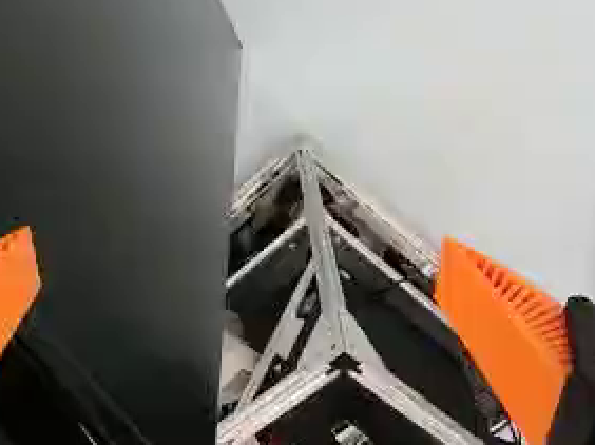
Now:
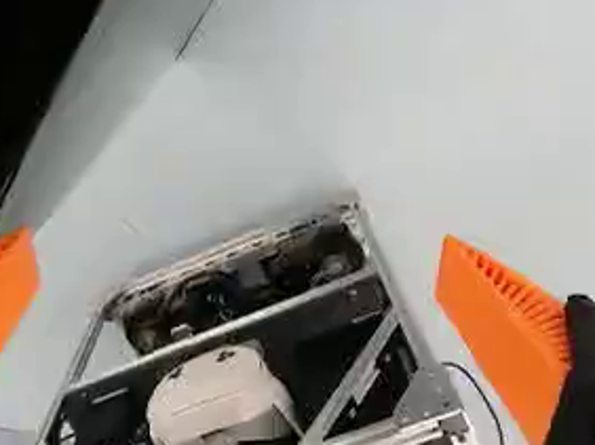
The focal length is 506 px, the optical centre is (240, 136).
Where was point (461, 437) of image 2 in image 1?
[358, 371]
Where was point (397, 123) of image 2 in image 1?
[322, 53]
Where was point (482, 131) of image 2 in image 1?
[410, 29]
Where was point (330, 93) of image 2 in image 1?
[243, 52]
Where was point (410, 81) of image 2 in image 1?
[315, 9]
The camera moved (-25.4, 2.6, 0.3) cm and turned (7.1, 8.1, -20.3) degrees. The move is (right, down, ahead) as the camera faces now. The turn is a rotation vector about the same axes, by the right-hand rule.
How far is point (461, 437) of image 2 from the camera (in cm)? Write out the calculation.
Match in image 1: (358, 371)
Lens distortion: small
Corrected for the turn = (358, 371) rotated by (-7.1, -8.1, 20.3) degrees = (187, 464)
Disparity in x = 187 - 461 = -274 px
Pixels from centre = 187 - 240 = -53 px
Depth = (focal length × move right - pixels from centre × move ahead) / disparity = (506 × (-25.4) - (-53) × 0.3) / (-274) = (-12852.4 - (-15.9)) / (-274) = -12836.5 / (-274) = 46.8 cm
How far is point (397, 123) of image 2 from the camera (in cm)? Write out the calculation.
Match in image 1: (322, 53)
Lens distortion: small
Corrected for the turn = (322, 53) rotated by (-7.1, -8.1, 20.3) degrees = (263, 136)
Disparity in x = 263 - 397 = -134 px
Pixels from centre = 263 - 240 = 23 px
Depth = (focal length × move right - pixels from centre × move ahead) / disparity = (506 × (-25.4) - 23 × 0.3) / (-134) = (-12852.4 - 6.9) / (-134) = -12859.3 / (-134) = 96.0 cm
